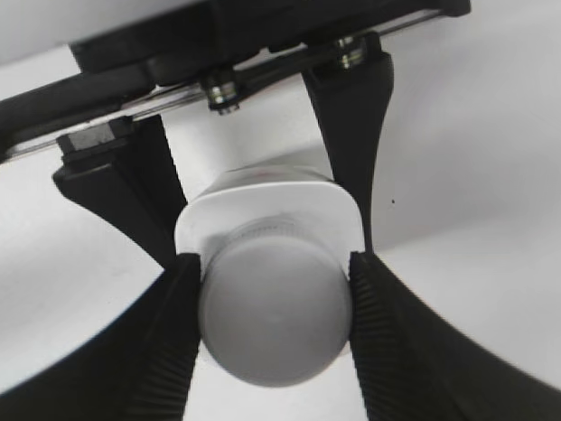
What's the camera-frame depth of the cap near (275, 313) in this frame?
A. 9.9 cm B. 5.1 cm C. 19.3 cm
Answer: A
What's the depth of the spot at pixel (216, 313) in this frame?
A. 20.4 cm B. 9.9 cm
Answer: B
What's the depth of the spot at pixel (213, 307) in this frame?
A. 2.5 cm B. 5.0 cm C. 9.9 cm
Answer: C
